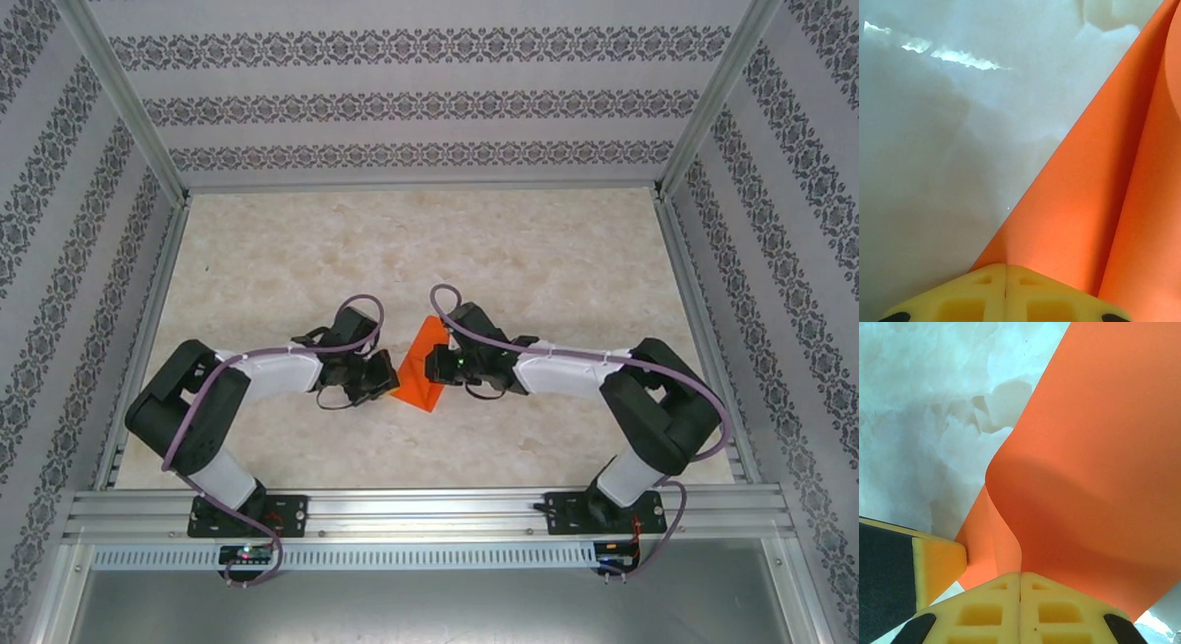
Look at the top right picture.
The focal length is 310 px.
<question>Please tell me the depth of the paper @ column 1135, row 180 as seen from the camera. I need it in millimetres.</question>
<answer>around 111 millimetres</answer>
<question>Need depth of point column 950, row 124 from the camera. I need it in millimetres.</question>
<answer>around 64 millimetres</answer>
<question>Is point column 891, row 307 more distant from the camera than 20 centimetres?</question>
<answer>no</answer>
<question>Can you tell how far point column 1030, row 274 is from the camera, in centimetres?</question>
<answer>around 8.3 centimetres</answer>
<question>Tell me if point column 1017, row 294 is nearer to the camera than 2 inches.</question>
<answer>no</answer>
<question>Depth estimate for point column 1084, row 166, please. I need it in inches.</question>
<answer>around 3.8 inches</answer>
